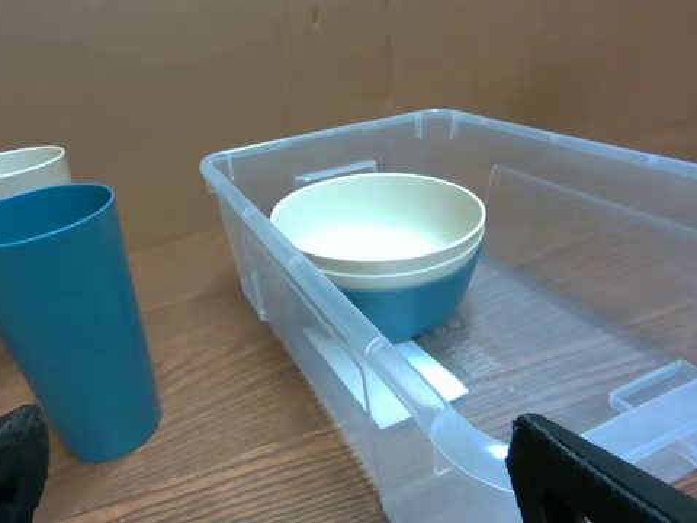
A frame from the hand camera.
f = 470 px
- Depth check: is the container at (591, 334) closer to or farther from the camera than the dark blue tall cup at (37, 247) is? Answer closer or farther.
- farther
- If the dark blue tall cup at (37, 247) stays put, which way does the container at (591, 334) go to reach it, right or left?
- left
- Looking from the container at (591, 334) in the image, is the dark blue tall cup at (37, 247) up or down?
- up
